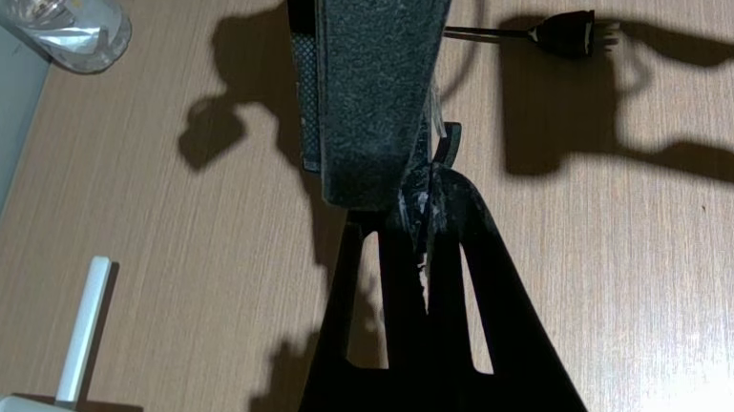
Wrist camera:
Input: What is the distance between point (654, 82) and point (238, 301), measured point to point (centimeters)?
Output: I get 27.7 cm.
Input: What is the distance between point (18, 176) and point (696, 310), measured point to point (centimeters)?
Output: I get 43.8 cm.
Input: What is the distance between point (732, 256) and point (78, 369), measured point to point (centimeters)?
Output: I get 36.8 cm.
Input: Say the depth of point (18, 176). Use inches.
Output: Roughly 17.1 in.
